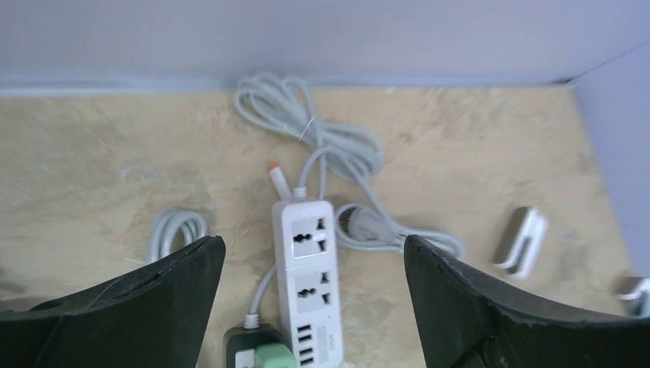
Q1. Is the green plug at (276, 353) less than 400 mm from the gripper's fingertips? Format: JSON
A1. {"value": true}

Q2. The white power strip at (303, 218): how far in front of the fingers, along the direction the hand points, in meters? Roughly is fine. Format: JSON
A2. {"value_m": 0.09}

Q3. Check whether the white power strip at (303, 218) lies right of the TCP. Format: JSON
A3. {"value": false}

